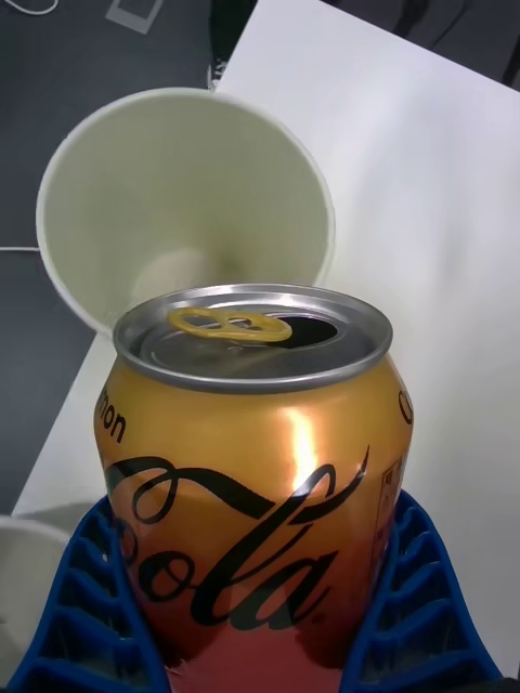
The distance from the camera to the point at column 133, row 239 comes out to 449 millimeters.
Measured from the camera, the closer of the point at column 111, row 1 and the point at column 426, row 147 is the point at column 426, row 147.
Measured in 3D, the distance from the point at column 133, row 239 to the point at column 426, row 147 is 468 millimeters.
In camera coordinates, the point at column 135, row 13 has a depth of 1528 millimeters.
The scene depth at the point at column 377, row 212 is 599 millimeters.
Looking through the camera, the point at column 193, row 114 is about 336 millimeters away.
